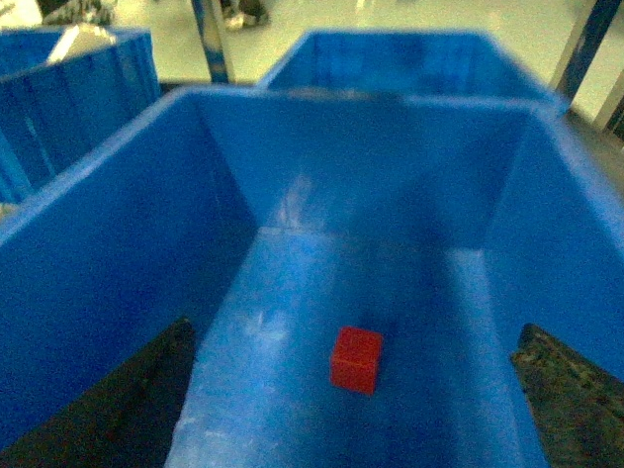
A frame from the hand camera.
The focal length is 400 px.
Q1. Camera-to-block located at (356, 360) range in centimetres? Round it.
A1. That's 30 centimeters.

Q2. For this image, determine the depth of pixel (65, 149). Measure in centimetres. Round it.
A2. Looks like 59 centimeters.

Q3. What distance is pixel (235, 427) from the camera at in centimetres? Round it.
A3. 30 centimeters from the camera.

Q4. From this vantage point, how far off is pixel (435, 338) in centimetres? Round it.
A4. Roughly 36 centimeters.

